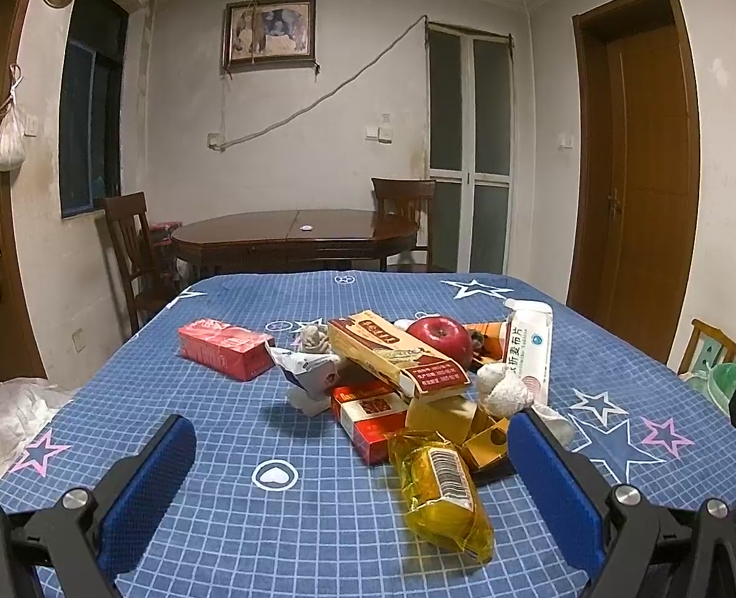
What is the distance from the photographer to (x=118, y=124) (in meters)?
1.83

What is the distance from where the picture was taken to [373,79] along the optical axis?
216.1 cm

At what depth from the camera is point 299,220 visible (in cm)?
170.6

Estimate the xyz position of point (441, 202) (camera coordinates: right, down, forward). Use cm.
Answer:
(51.4, -67.4, 254.4)

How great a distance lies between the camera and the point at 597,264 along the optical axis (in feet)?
6.83

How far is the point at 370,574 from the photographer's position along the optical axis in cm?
17.8

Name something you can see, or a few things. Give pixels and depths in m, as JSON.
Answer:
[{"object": "counter", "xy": [240, 553], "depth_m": 0.185}]

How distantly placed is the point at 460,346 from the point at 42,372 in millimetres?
1529

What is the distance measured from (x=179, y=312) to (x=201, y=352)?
0.677 ft

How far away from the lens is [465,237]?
2.65 m

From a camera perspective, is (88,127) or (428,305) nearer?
(428,305)

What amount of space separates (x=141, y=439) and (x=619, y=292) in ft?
7.94

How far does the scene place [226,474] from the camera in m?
0.25

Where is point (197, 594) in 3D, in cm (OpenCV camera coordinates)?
(-9.6, 16.8, 15.0)

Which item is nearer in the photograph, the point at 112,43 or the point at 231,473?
the point at 231,473

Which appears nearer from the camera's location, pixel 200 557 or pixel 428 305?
pixel 200 557

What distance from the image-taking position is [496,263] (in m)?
2.74

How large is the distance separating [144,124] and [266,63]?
0.89 meters
